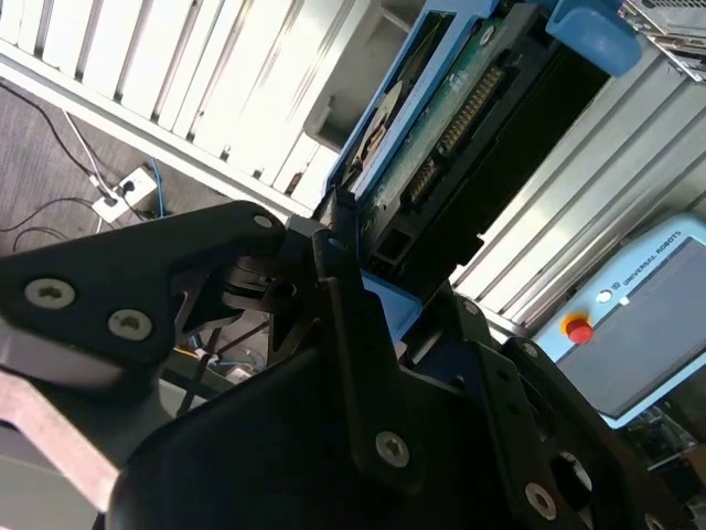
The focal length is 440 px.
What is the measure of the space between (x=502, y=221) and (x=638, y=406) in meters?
0.37

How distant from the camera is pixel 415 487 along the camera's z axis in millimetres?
61

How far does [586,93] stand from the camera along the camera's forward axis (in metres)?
0.10

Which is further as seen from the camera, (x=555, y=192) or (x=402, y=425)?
(x=555, y=192)

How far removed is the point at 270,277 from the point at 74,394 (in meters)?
0.05

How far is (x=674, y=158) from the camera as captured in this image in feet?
1.54

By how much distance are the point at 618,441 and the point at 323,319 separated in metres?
0.07

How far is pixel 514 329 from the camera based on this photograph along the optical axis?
23.52 inches

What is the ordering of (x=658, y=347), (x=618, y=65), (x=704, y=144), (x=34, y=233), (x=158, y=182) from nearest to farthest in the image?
(x=618, y=65), (x=704, y=144), (x=658, y=347), (x=158, y=182), (x=34, y=233)

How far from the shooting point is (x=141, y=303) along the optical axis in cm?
7.2

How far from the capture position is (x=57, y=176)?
139.1 centimetres

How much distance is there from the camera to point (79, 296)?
0.07m

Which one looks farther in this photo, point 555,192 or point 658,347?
point 658,347

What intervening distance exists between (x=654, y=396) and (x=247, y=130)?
65.5cm

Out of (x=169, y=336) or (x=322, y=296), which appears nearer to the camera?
(x=169, y=336)

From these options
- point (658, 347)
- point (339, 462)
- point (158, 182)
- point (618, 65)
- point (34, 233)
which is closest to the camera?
point (339, 462)

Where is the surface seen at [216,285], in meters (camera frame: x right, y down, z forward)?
(-0.032, 0.005, 0.104)

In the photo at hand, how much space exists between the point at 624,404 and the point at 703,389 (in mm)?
1589

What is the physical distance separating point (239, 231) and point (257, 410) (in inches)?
1.82

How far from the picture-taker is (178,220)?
94 millimetres

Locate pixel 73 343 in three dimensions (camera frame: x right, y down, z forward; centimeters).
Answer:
(-3.9, 1.1, 6.1)

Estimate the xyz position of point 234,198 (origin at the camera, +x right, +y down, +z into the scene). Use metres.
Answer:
(-0.134, -0.075, 0.506)

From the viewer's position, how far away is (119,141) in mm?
1331
